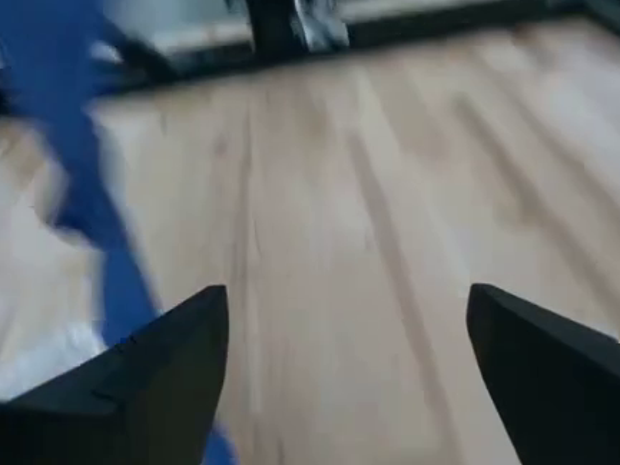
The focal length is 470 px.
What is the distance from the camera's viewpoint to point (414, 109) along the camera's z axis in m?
0.456

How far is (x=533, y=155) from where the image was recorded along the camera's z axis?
0.381 meters

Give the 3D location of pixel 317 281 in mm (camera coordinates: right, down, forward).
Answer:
(5, 33, 315)

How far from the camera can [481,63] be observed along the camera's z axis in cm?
50.6

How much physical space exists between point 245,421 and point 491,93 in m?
0.382

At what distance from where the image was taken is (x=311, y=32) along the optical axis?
1.816ft

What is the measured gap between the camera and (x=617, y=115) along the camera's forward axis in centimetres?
40.6

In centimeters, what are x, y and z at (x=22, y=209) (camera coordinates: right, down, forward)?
(-26.1, -2.1, 41.8)

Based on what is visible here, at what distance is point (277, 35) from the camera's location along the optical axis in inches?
21.38

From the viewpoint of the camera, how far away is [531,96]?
44.6cm

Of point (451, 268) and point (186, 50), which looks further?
point (186, 50)

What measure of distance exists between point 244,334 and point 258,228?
96 millimetres

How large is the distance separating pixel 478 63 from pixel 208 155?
309mm

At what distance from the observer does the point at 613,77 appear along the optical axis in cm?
44.9

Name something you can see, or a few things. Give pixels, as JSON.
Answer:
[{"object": "strip", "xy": [88, 192]}]

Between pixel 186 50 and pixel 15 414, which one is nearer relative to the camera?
pixel 15 414

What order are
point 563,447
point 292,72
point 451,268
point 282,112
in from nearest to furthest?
point 563,447
point 451,268
point 282,112
point 292,72

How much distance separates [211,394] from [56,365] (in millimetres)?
249
